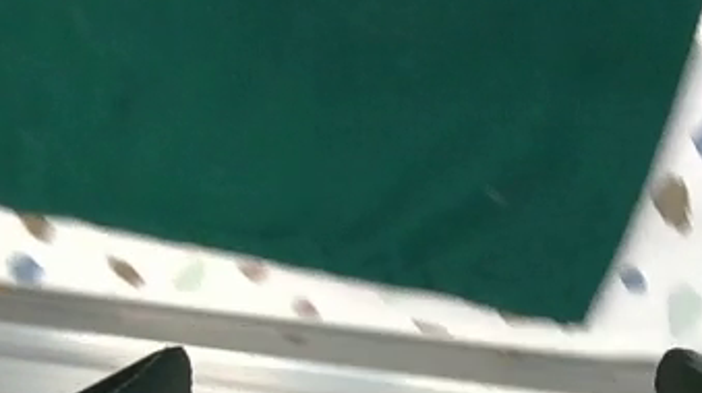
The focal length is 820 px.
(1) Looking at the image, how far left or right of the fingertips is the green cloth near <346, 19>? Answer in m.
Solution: Estimate: 0.023 metres left.
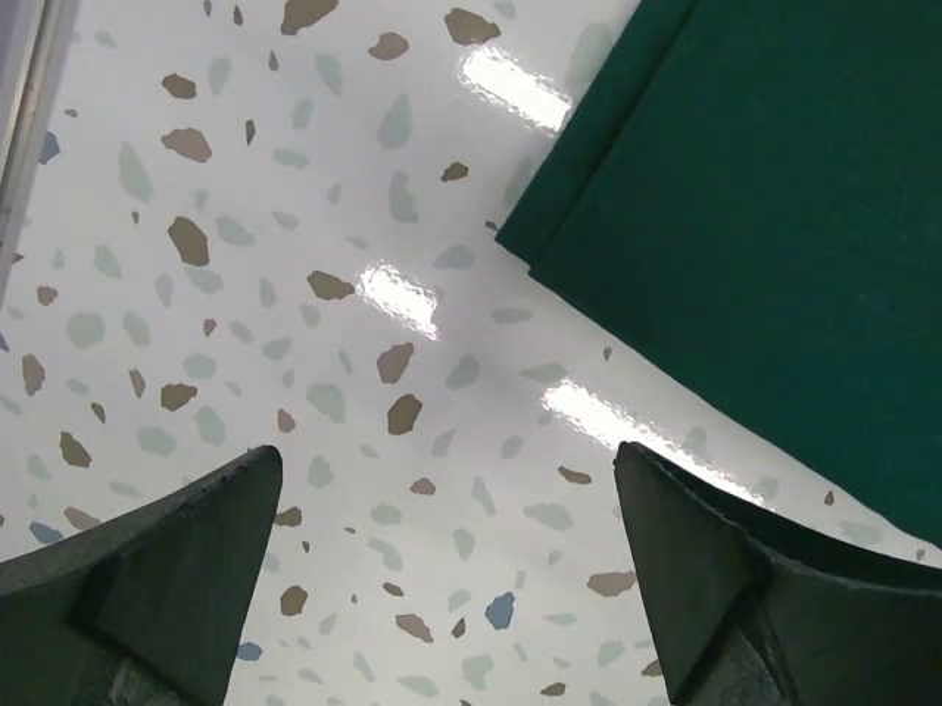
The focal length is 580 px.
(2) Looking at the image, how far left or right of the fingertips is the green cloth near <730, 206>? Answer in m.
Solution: Estimate: 0.094 metres right.
